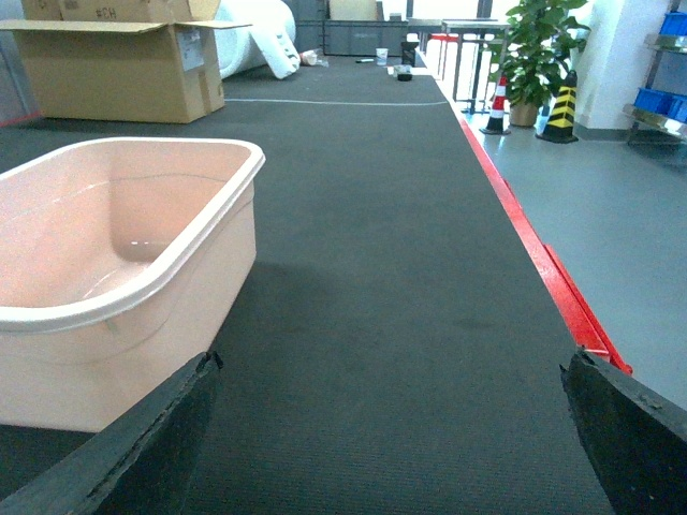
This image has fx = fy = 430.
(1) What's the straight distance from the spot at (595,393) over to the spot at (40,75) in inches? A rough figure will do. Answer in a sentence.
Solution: As the crow flies, the spot at (595,393) to the spot at (40,75) is 60in.
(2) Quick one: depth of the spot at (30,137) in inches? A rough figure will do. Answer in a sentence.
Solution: Along the camera's viewing axis, the spot at (30,137) is 42in out.
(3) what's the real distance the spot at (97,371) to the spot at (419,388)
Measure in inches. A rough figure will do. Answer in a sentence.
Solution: The estimated distance from the spot at (419,388) to the spot at (97,371) is 10in.
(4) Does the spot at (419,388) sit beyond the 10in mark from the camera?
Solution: yes
